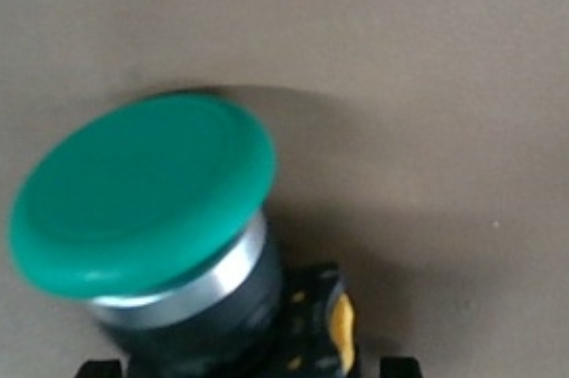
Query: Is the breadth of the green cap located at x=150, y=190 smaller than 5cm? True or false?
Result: true
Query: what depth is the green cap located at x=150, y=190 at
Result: 4.4in
